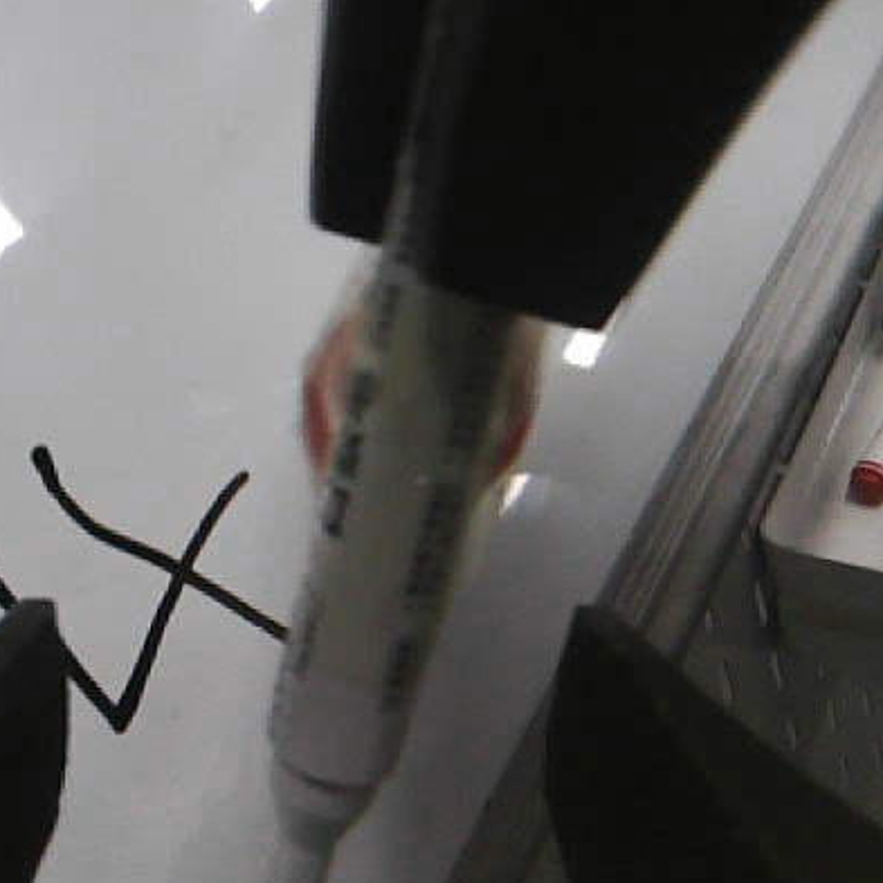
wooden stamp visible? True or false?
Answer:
false
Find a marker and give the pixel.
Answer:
389,614
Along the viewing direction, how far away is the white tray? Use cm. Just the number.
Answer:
42.4
